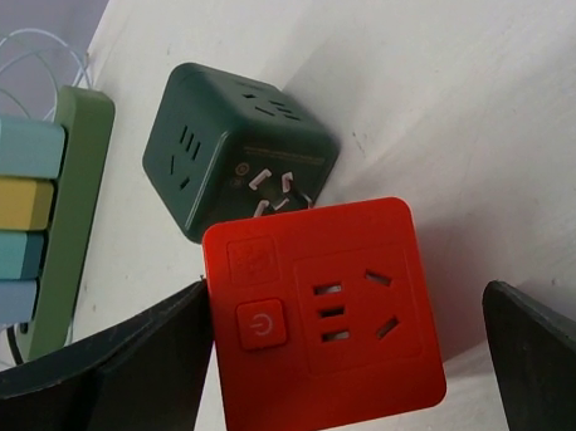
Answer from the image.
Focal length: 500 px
* **the yellow plug left/right from fingers:** left 0.258 m
* **end effector to the yellow plug axial:** 0.171 m
